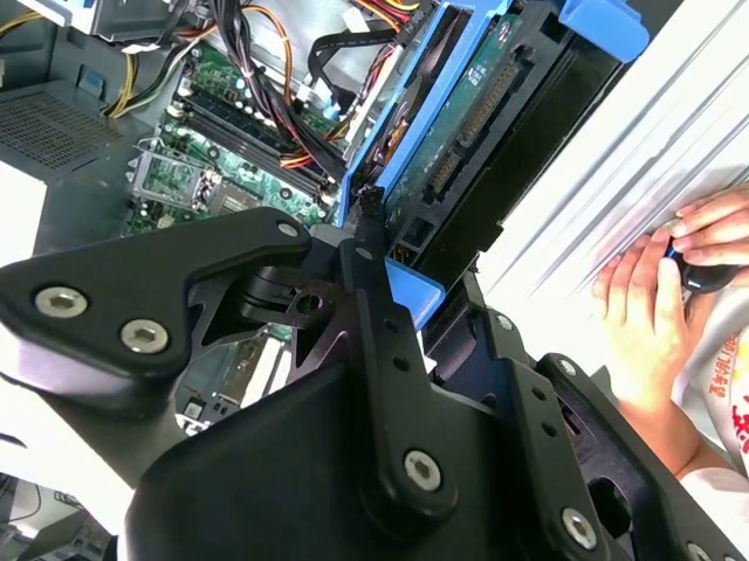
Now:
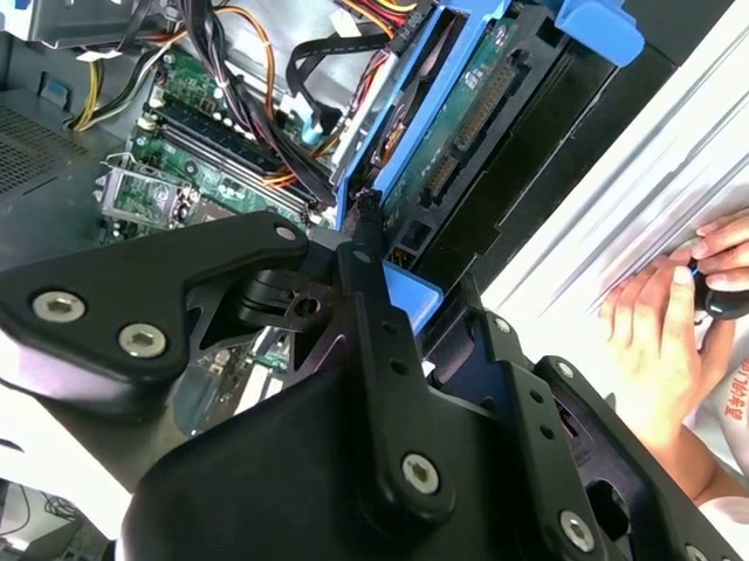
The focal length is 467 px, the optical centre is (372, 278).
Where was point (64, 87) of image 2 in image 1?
[100, 78]
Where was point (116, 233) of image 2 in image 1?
[143, 212]
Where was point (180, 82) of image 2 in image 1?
[206, 74]
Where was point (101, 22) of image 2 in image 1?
[144, 19]
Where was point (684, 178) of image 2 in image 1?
[665, 162]
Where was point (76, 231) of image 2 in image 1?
[109, 210]
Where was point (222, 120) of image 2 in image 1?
[244, 109]
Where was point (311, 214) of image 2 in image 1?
[323, 194]
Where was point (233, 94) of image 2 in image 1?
[256, 83]
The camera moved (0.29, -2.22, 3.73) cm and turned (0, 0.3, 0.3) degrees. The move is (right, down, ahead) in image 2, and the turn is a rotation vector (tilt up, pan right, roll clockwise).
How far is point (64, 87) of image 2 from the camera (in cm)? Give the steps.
In image 1: (100, 78)
Lens distortion: small
With the camera's turn undone = (100, 78) rotated by (0, -0.3, -0.3) degrees = (96, 79)
Shift in x = 96 − 64 = 32 px
Pixels from centre = 96 − 372 = -276 px
Depth = (focal length × move right − pixels from centre × move ahead) / shift = (467 × 0.29 − (-276) × 3.73) / 32 = (135.43 − (-1029.48)) / 32 = 1164.91 / 32 = 36.4 cm
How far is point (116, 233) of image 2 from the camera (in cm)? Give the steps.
In image 1: (143, 212)
Lens distortion: small
With the camera's turn undone = (143, 212) rotated by (0, -0.3, -0.3) degrees = (140, 213)
Shift in x = 140 − 116 = 24 px
Pixels from centre = 140 − 372 = -232 px
Depth = (focal length × move right − pixels from centre × move ahead) / shift = (467 × 0.29 − (-232) × 3.73) / 24 = (135.43 − (-865.36)) / 24 = 1000.79 / 24 = 41.7 cm
